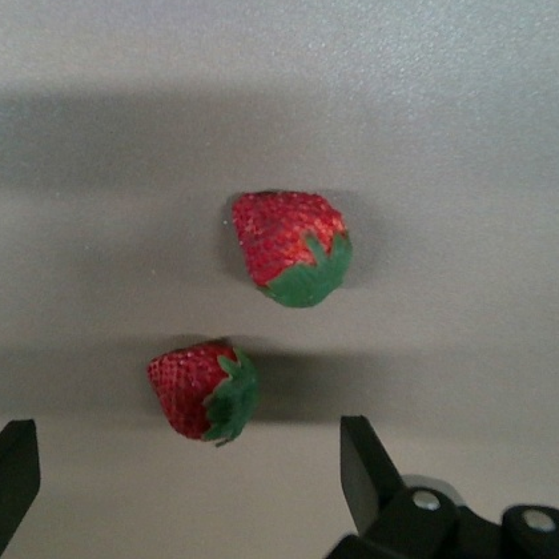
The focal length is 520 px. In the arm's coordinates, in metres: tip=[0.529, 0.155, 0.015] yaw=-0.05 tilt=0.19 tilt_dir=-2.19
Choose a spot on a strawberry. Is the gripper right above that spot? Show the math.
Strawberry: pixel (204, 382)
Where the gripper would land: (190, 429)
Offset right in the picture: about 0.005 m
Offset up in the picture: about 0.019 m
Picture right, in the arm's axes = (cos(yaw), sin(yaw)) = (cos(-0.05), sin(-0.05)) = (0.999, -0.050)
Picture up, in the arm's axes = (-sin(yaw), cos(yaw)) = (0.050, 0.999)
Move = offset right * picture right + offset up * picture up = 0.005 * (0.999, -0.050) + 0.019 * (0.050, 0.999) = (0.006, 0.019) m
Target = tip + move = (0.529, 0.155) + (0.006, 0.019) = (0.535, 0.174) m
Length of the move = sqrt(0.006^2 + 0.019^2) = 0.01992 m
Lined up (within 0.02 m)? 0.01992 < 0.02, so yes
